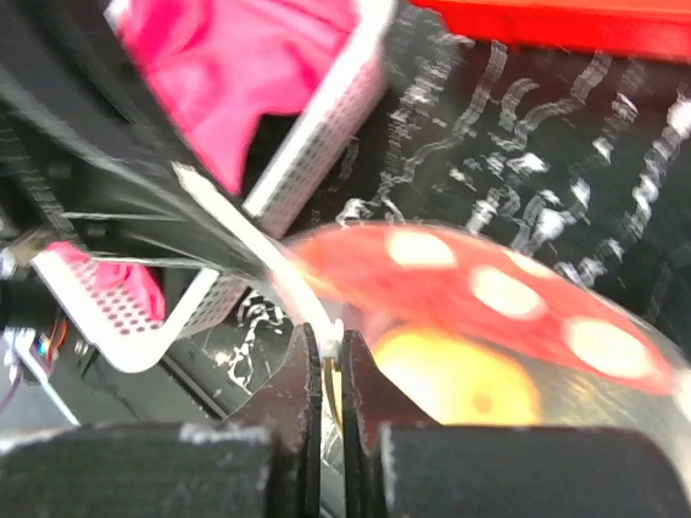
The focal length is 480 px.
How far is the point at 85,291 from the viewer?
40.6 centimetres

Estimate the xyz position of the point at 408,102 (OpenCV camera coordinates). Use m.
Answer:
(0.054, -0.132, 0.409)

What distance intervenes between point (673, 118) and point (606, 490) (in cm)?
37.1

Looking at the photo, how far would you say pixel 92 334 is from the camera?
379mm

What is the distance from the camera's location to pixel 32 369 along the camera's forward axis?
569 millimetres

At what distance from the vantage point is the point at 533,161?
0.356 metres

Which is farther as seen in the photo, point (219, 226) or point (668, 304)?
point (668, 304)

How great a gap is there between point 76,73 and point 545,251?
303 millimetres

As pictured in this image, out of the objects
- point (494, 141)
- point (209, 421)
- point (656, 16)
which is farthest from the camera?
point (209, 421)

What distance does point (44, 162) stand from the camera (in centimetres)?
16.5

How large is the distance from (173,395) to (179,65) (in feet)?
1.048

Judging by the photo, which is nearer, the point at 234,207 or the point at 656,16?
the point at 234,207

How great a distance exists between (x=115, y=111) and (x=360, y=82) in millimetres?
240

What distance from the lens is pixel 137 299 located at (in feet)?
1.370

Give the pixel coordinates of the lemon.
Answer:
(457,373)

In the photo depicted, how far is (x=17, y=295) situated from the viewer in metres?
0.506

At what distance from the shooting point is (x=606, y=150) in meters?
0.336

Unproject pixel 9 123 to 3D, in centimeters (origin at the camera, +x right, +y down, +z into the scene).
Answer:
(-10.8, -4.3, 15.2)
